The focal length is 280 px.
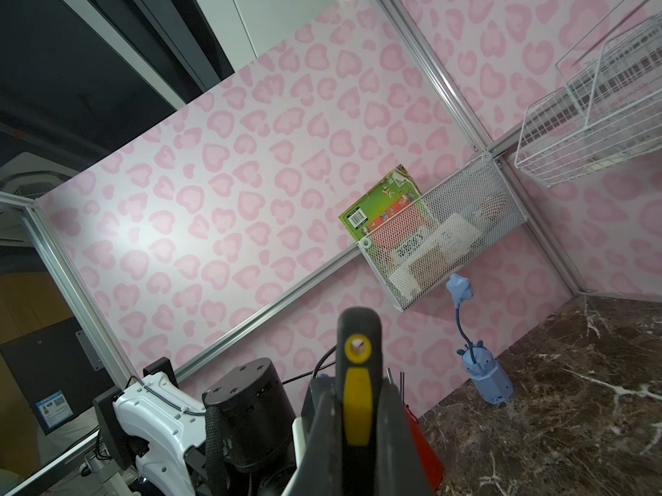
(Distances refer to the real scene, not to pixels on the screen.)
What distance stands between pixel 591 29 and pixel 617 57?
70 mm

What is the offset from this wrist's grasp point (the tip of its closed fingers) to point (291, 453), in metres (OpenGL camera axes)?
(-0.036, -0.097, -0.121)

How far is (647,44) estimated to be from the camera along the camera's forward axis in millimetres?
326

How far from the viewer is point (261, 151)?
742 millimetres

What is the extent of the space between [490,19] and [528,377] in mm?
664

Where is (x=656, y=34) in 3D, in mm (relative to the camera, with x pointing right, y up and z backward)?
(394, 241, -314)

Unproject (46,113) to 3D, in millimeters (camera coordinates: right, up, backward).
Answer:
(-1836, 813, -1907)

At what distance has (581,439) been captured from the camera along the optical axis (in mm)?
364

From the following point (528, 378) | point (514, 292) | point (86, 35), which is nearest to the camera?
point (528, 378)

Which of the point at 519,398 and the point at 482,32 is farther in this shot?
the point at 482,32

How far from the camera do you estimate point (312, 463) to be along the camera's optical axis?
66 mm

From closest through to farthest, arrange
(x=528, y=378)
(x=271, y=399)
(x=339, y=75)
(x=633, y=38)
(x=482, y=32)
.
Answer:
(x=271, y=399), (x=633, y=38), (x=528, y=378), (x=482, y=32), (x=339, y=75)

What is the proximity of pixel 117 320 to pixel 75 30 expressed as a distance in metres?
1.882

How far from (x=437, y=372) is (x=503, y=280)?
0.279 meters

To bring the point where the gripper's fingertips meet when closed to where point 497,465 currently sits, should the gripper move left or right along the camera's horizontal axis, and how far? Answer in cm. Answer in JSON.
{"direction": "right", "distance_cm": 25.3}

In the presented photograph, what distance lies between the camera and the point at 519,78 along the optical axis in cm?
53.9

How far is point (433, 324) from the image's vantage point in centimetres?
69.8

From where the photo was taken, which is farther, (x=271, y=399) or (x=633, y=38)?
(x=633, y=38)

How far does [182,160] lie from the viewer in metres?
0.748

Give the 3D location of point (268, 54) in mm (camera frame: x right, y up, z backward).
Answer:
(-165, 485, -756)

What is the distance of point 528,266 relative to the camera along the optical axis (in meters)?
0.693

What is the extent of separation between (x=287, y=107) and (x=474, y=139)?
1.616 ft

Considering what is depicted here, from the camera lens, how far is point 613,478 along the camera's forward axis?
30.7cm

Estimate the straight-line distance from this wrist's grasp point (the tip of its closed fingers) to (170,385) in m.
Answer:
0.351

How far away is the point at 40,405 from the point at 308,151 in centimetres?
86.1

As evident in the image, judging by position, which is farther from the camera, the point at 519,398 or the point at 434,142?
the point at 434,142

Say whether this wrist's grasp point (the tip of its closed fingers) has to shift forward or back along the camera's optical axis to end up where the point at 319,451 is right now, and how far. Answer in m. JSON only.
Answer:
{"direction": "back", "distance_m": 0.027}
